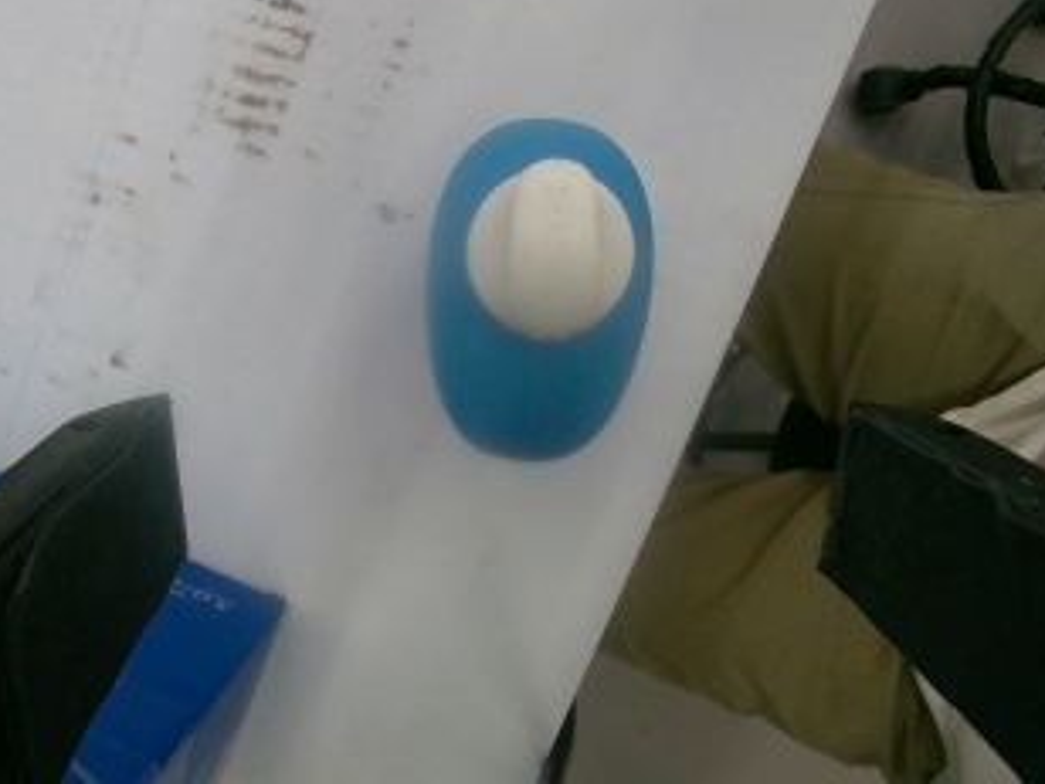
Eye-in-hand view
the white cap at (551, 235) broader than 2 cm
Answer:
yes
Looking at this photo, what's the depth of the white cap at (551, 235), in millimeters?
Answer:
136
